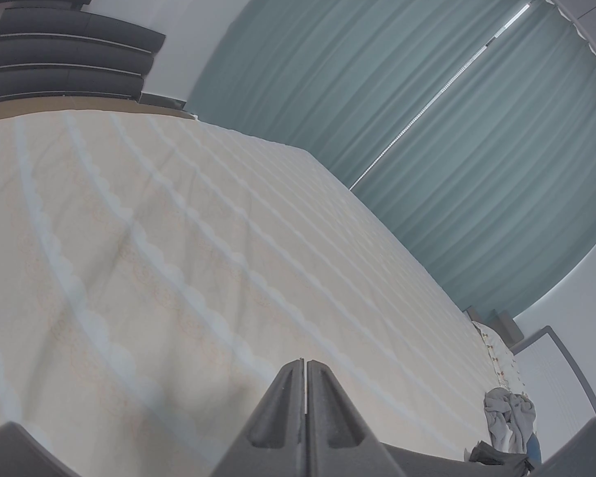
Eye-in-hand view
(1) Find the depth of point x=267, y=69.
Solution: 1.354 m
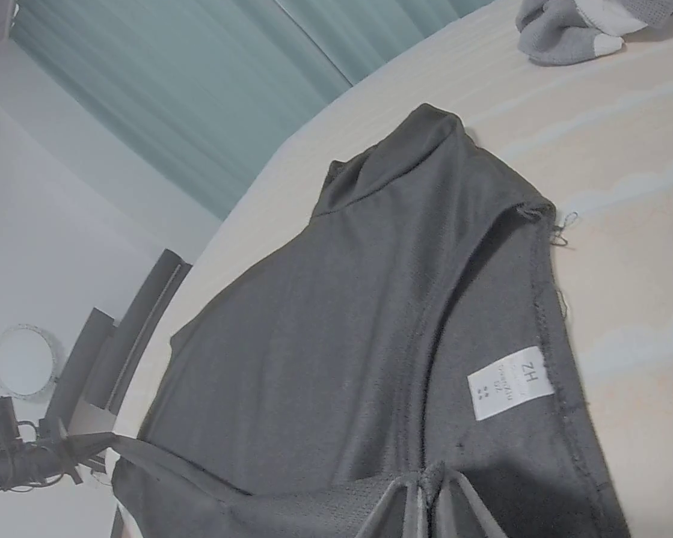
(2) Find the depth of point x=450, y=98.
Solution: 0.329 m
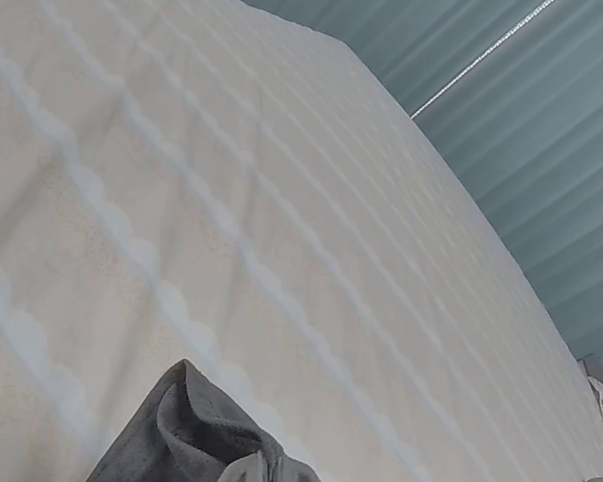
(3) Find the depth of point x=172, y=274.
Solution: 0.207 m
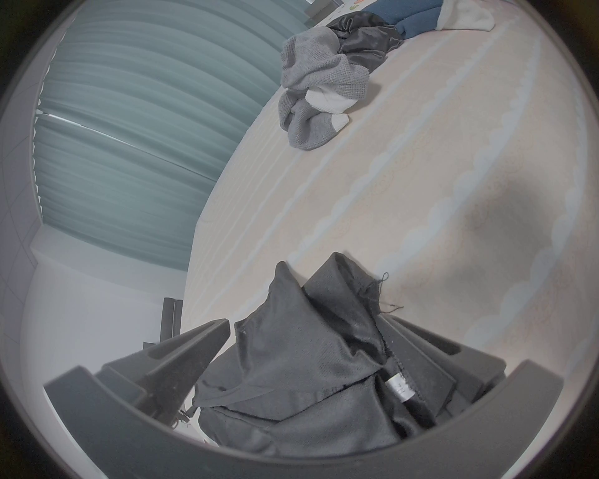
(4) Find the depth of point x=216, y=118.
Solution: 0.995 m
